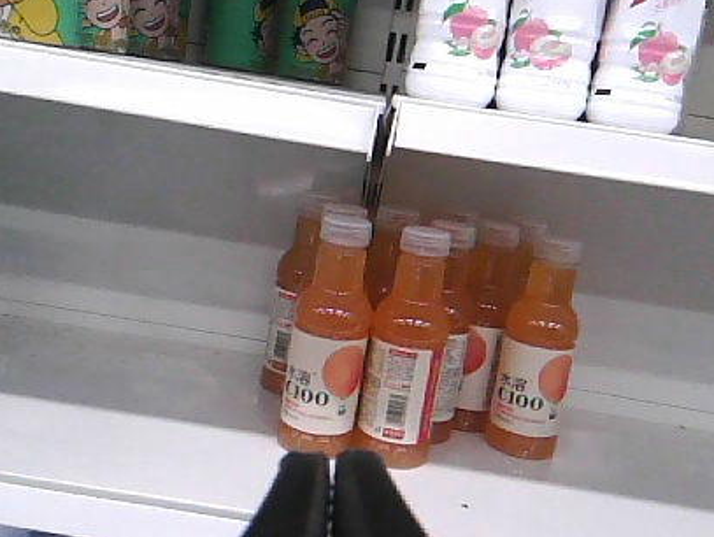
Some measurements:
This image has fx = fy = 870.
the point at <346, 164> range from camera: 0.896 meters.
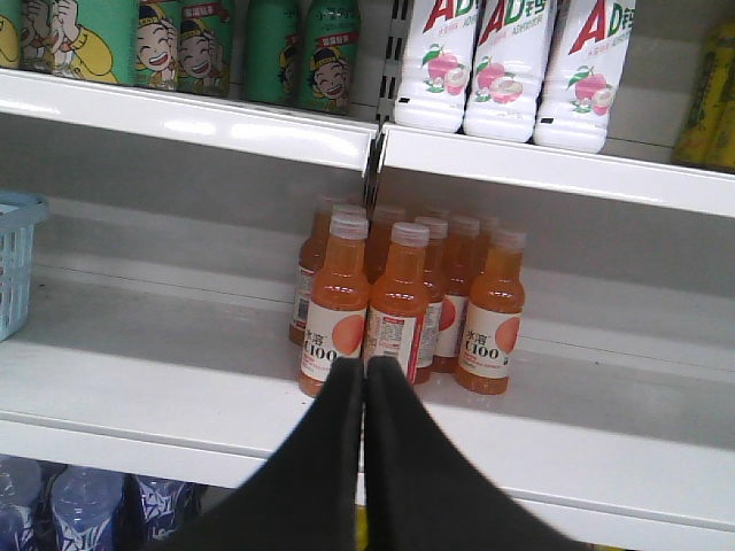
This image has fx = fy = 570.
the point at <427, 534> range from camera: 0.061 meters.
